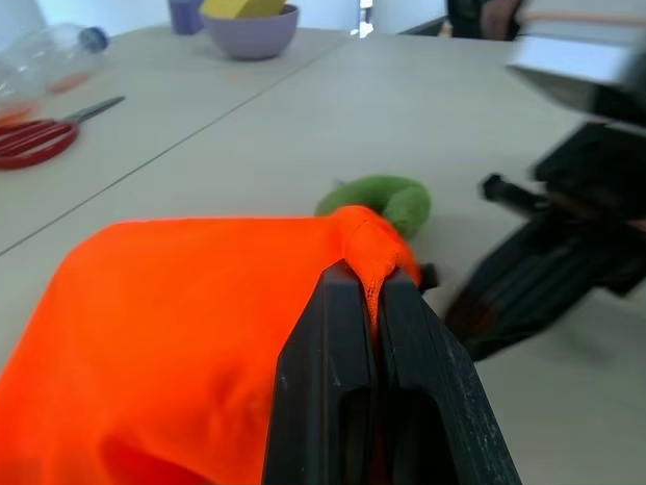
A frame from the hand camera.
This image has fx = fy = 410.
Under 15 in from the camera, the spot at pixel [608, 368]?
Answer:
Yes
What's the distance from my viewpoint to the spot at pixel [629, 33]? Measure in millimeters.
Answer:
~104 mm
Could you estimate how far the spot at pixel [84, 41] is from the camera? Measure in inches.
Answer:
~20.5 in
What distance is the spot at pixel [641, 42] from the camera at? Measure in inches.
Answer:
~4.1 in
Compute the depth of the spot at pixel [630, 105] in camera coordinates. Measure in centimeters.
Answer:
~11.6 cm
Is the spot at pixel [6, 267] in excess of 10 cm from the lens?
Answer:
Yes
